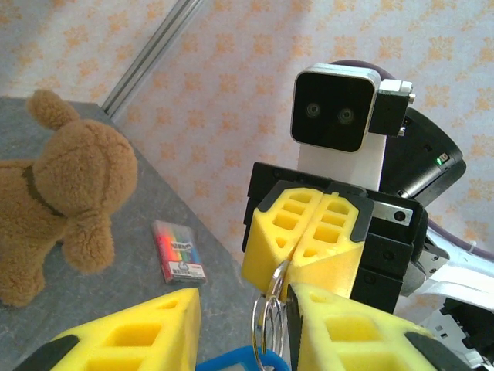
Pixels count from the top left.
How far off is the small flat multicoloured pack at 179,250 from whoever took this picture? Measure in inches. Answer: 24.2 inches
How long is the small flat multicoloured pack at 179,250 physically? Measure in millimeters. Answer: 133 millimeters
